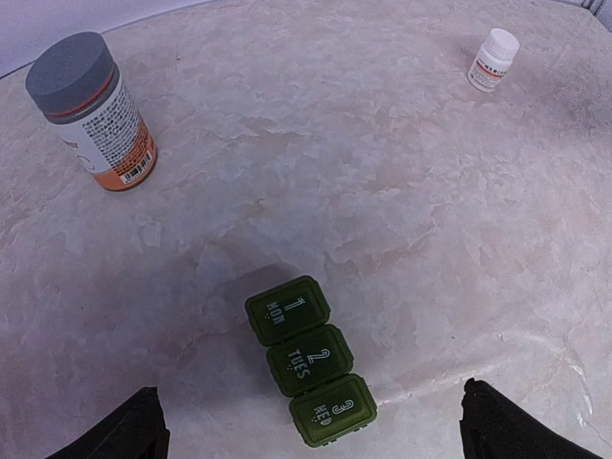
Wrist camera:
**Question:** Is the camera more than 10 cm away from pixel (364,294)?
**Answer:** yes

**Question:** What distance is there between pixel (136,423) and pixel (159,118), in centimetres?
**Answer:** 24.5 cm

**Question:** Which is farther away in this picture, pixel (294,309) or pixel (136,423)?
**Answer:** pixel (294,309)

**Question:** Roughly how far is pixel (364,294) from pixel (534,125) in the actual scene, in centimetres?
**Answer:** 23.9 cm

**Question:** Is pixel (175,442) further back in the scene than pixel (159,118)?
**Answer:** no

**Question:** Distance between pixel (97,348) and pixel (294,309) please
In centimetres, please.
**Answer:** 13.3 cm

